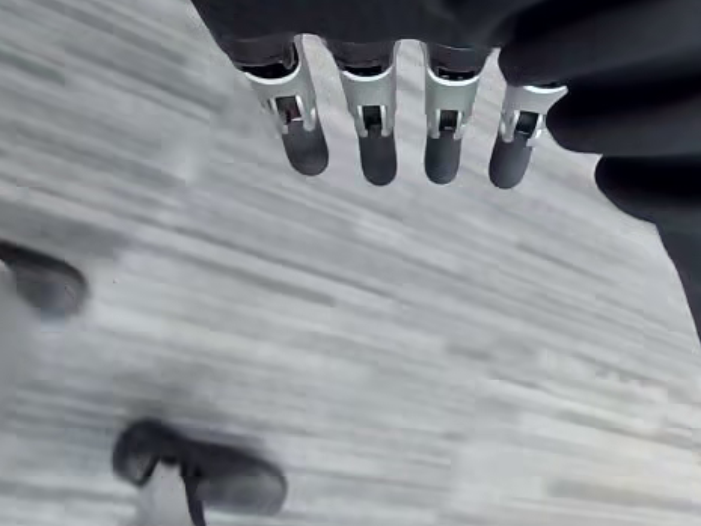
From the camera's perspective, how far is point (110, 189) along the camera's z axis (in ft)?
1.583

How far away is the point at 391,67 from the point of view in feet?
0.423

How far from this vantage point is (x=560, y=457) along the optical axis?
0.652m

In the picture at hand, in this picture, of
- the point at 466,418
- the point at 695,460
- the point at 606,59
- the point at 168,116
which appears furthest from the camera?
the point at 695,460

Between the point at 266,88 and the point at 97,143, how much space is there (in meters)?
0.413

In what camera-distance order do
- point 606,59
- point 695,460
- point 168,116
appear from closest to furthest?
1. point 606,59
2. point 168,116
3. point 695,460

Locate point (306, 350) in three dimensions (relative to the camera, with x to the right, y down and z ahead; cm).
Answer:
(-4.9, 10.3, 54.6)

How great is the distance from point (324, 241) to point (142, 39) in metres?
0.259

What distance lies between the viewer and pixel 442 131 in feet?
0.506

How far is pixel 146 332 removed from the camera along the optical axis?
0.505m

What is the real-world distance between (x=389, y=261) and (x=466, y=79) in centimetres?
43.7

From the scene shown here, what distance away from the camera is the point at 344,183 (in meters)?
0.536

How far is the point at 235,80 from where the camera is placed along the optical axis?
1.626 feet

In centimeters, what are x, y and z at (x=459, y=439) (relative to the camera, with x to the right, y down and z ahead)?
(14.9, 24.2, 60.5)

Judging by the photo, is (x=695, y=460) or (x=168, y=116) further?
(x=695, y=460)

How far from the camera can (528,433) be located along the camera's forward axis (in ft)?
2.073

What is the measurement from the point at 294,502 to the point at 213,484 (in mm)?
102

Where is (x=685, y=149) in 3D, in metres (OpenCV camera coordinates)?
(0.051, -0.017, 0.063)

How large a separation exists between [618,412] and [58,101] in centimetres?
82.3

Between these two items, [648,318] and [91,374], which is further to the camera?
[648,318]

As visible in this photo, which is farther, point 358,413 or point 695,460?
point 695,460

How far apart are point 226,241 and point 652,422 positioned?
72.2cm

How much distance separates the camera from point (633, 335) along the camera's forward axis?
0.668m
